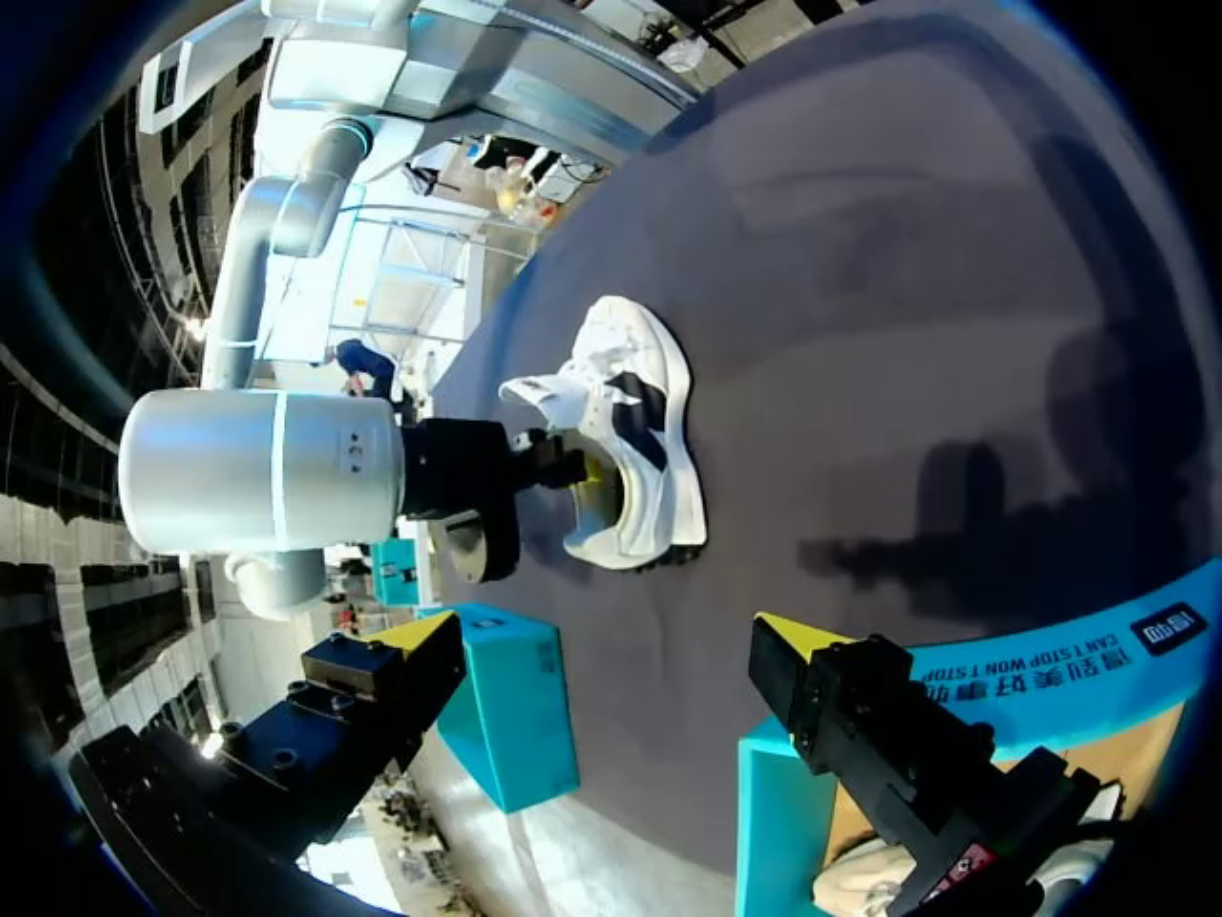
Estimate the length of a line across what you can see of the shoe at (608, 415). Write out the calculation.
Real size ≈ 21.5 cm
Opposite edges: (576, 339), (667, 552)
Apparent size = √((667 - 576)² + (552 - 339)²) = 232 px
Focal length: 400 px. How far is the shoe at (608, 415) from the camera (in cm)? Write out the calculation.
Distance = focal length × real size / apparent size = 400 × 21.5 / 232 = 37.1 cm
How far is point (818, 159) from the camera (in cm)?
25.6
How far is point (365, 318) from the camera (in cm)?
322.1
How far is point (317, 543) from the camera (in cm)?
19.1
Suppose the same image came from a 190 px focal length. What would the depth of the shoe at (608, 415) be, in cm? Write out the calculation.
Distance = focal length × real size / apparent size = 190 × 21.5 / 232 = 17.6 cm
